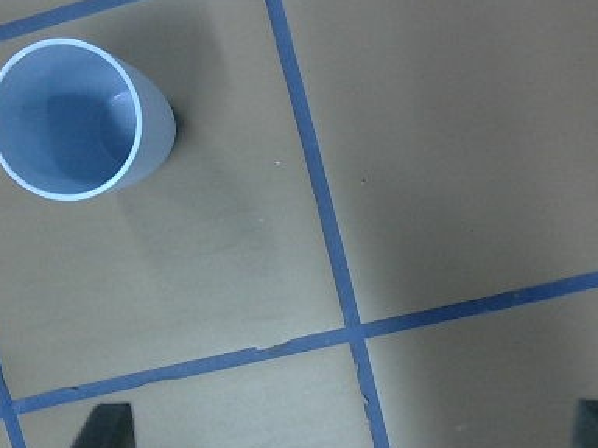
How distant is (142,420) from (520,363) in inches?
9.57

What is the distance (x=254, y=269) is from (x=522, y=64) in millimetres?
201

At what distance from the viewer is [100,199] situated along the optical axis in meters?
0.462

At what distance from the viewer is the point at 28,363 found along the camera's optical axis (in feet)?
1.568

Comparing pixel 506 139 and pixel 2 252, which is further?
pixel 2 252

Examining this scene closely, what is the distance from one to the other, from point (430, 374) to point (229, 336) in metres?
0.128

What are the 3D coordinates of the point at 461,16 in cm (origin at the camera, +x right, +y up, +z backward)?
(9.4, 12.1, -42.6)

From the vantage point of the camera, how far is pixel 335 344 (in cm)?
45.3

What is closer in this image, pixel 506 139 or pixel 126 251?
pixel 506 139

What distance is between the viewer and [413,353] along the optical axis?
448 millimetres

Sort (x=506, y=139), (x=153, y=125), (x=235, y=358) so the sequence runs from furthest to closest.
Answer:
(x=235, y=358), (x=506, y=139), (x=153, y=125)

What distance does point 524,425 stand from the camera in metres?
0.445

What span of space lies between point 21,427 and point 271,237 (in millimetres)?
214

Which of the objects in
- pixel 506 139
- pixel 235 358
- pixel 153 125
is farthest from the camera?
pixel 235 358

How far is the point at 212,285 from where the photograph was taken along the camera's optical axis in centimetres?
45.9

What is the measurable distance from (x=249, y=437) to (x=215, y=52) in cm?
24.4

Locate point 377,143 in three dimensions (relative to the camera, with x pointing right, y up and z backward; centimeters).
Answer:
(4.7, 4.8, -43.9)

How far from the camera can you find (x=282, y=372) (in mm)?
459

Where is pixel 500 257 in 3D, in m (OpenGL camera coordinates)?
(0.121, -0.020, -0.437)

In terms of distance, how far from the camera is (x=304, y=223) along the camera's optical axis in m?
0.448

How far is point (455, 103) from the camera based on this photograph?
1.415ft

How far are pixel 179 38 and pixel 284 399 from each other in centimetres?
23.4
